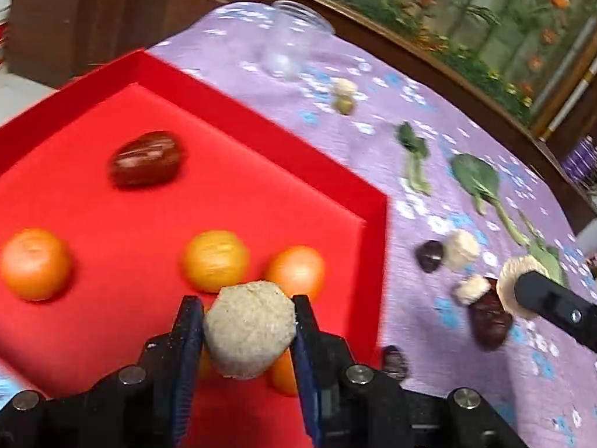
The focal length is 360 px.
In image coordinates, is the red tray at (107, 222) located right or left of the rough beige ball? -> Left.
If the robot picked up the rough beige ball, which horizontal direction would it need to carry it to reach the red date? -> Left.
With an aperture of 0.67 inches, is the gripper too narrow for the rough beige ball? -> Yes.
